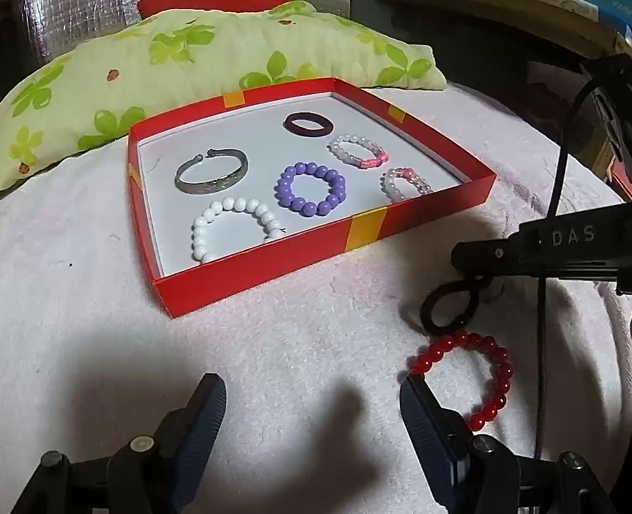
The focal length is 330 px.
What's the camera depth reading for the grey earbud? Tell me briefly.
I can't answer that: there isn't a grey earbud in the photo.
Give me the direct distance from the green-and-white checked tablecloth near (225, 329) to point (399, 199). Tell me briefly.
I don't see the green-and-white checked tablecloth anywhere in the frame.
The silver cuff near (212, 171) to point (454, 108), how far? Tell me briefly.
As the crow flies, the silver cuff near (212, 171) to point (454, 108) is 39.7 cm.
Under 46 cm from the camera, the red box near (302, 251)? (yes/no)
Yes.
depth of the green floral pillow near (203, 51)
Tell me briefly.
Looking through the camera, the green floral pillow near (203, 51) is about 36.7 cm away.
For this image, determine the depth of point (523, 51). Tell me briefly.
Point (523, 51) is at a depth of 66.0 cm.
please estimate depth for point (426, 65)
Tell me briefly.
The depth of point (426, 65) is 47.6 cm.
